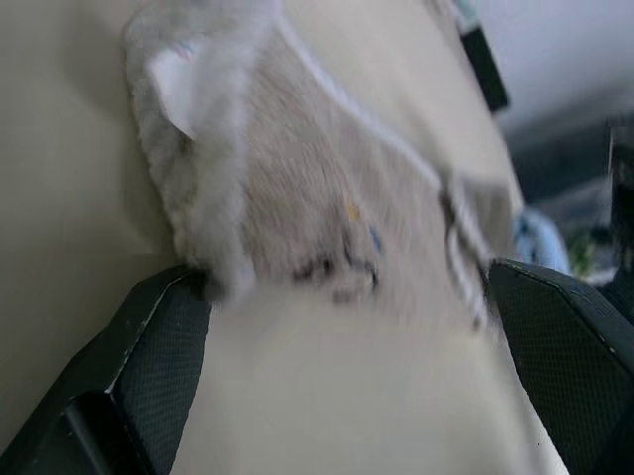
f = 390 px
the spot at (184, 435) distance to camera: 0.081 m
closer one (the spot at (31, 175), the spot at (114, 47)): The spot at (31, 175)
Euclidean distance the spot at (31, 175) to the spot at (114, 47): 0.042 m
nearer item, the spot at (518, 291) vs the spot at (383, 156): The spot at (518, 291)
the spot at (88, 97) depth (from camera): 0.088 m
distance from camera to the spot at (233, 142): 0.094 m
est. distance the spot at (88, 97) to the spot at (518, 291): 0.107 m
